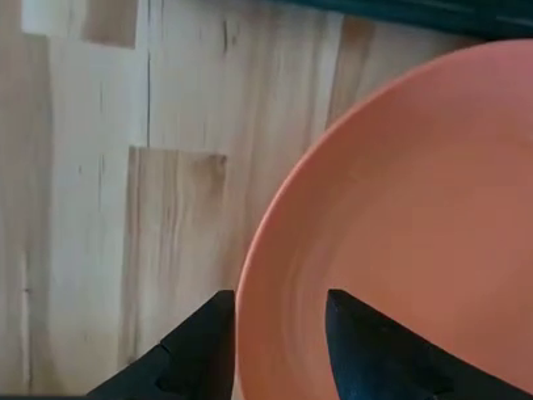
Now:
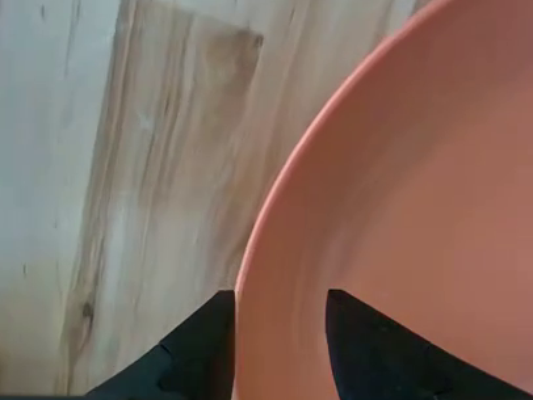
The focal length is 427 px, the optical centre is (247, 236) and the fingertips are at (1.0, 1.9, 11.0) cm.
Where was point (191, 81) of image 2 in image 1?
[182, 194]
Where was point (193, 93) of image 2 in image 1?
[185, 201]
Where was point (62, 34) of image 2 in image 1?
[94, 182]
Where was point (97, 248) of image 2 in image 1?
[133, 320]
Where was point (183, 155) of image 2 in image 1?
[184, 245]
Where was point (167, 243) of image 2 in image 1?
[181, 308]
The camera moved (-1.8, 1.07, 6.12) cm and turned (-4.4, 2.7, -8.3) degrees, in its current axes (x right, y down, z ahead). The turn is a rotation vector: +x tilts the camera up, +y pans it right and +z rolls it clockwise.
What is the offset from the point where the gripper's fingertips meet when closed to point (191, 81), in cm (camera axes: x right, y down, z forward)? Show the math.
In image 1: (182, 194)
Lens distortion: small
Without the rotation = (182, 194) rotated by (4.4, -2.7, 8.3) degrees = (170, 150)
Parallax in y = 150 − 81 = 69 px
Pixels from centre = 150 − 236 = -86 px
Depth = (focal length × move down − pixels from centre × move ahead) ÷ parallax = (427 × 1.07 − (-86) × 6.12) ÷ 69 = (456.89 − (-526.32)) ÷ 69 = 983.21 ÷ 69 = 14.2 cm
Right of the camera = (x − centre x) × depth ÷ focal length = (191 − 247) × 14.2 ÷ 427 = -1.9 cm
Down from the camera = (y − centre y) × depth ÷ focal length = (81 − 236) × 14.2 ÷ 427 = -5.2 cm
Offset = (right, down, depth) − fingertips = (-1.9, -5.2, 14.2) − (1.0, 1.9, 11.0) = (-2.9, -7.1, 3.2) cm
Is that point where the fingertips would close? no
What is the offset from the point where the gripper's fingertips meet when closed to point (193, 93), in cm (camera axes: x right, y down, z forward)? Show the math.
In image 1: (185, 201)
Lens distortion: small
Without the rotation = (185, 201) rotated by (4.4, -2.7, 8.3) degrees = (172, 157)
Parallax in y = 157 − 93 = 64 px
Pixels from centre = 157 − 236 = -79 px
Depth = (focal length × move down − pixels from centre × move ahead) ÷ parallax = (427 × 1.07 − (-79) × 6.12) ÷ 64 = (456.89 − (-483.48)) ÷ 64 = 940.37 ÷ 64 = 14.7 cm
Right of the camera = (x − centre x) × depth ÷ focal length = (193 − 247) × 14.7 ÷ 427 = -1.9 cm
Down from the camera = (y − centre y) × depth ÷ focal length = (93 − 236) × 14.7 ÷ 427 = -4.9 cm
Offset = (right, down, depth) − fingertips = (-1.9, -4.9, 14.7) − (1.0, 1.9, 11.0) = (-2.9, -6.8, 3.7) cm
Is that point where the fingertips would close? no
